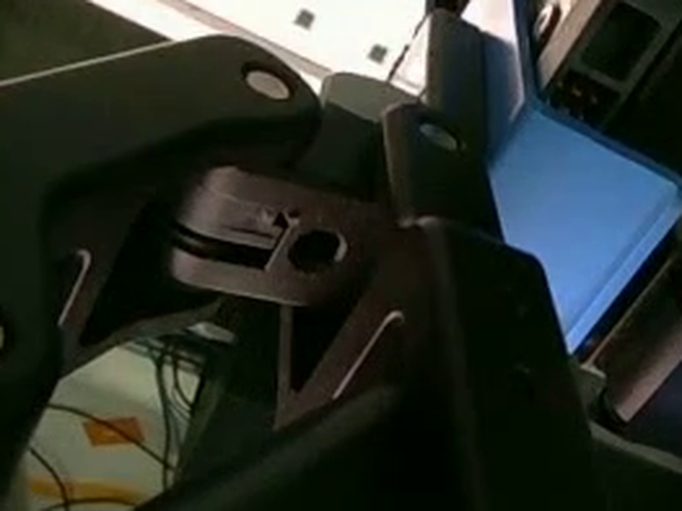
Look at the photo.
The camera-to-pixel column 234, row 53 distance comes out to 0.111 meters.
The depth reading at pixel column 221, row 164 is 0.103 meters.
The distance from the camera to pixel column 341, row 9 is 0.501 meters.
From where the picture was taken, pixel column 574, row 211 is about 0.129 meters away.
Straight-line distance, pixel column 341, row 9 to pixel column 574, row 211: 0.390 meters.
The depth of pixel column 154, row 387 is 1.576 meters.
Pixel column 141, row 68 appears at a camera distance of 0.103 meters.
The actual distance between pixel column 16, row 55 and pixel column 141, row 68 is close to 1.453 meters.
